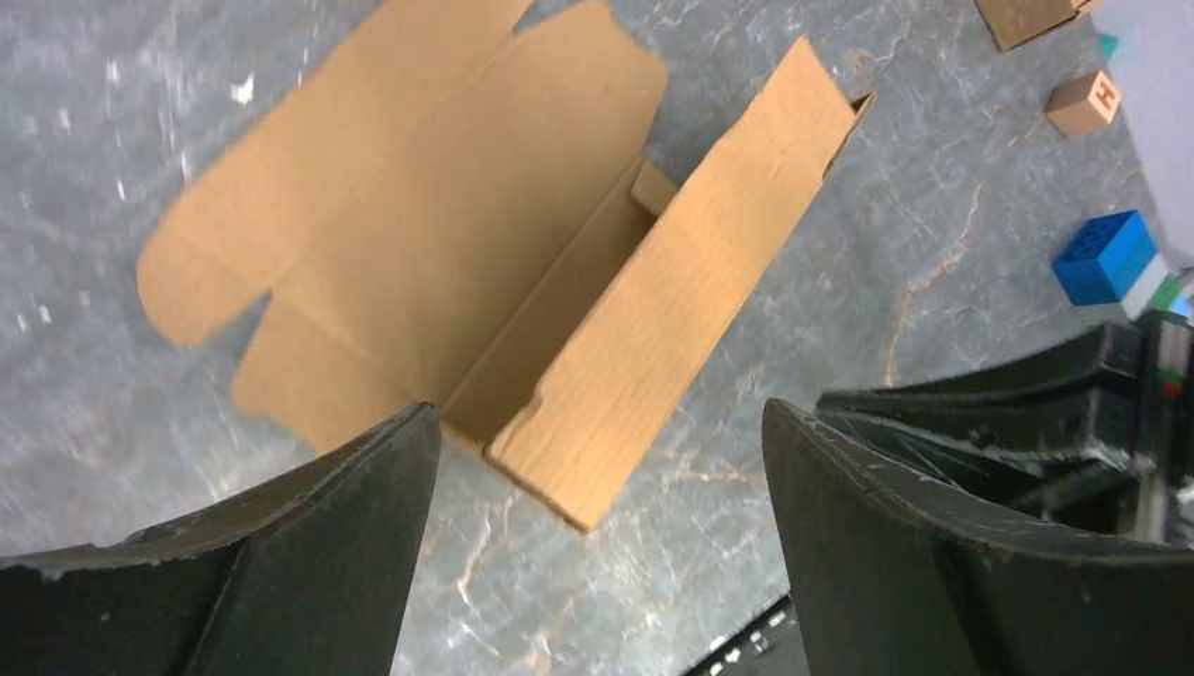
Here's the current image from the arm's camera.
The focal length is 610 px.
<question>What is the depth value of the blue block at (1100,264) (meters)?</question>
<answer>Somewhere near 0.426 m.</answer>
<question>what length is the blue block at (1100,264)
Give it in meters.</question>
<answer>Roughly 0.075 m.</answer>
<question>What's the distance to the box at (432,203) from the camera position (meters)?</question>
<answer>Roughly 0.289 m.</answer>
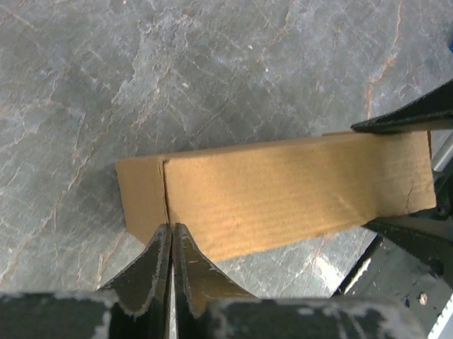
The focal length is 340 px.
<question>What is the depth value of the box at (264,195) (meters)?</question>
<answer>Somewhere near 0.166 m.</answer>
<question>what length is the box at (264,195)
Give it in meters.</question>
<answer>Roughly 0.195 m.</answer>
